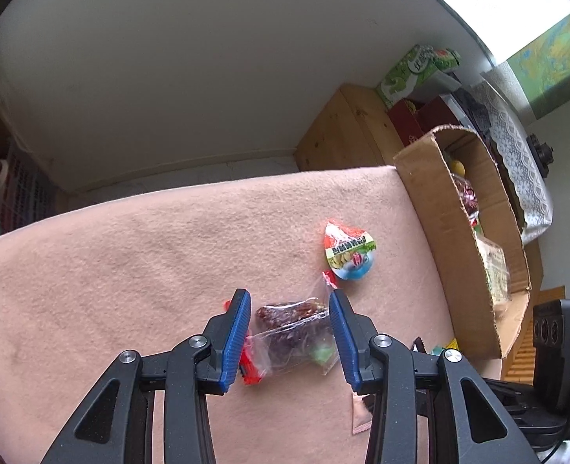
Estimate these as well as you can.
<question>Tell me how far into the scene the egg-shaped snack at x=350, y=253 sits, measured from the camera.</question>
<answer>0.165 m</answer>
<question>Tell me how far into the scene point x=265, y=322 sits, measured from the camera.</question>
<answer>0.130 m</answer>
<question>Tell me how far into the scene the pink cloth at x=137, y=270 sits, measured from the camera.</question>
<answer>0.130 m</answer>
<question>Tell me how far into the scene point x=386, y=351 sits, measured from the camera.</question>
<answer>0.070 m</answer>
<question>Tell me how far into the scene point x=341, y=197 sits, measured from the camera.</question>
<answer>0.196 m</answer>
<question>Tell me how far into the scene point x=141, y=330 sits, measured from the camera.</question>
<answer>0.121 m</answer>
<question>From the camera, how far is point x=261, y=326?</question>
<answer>0.131 m</answer>
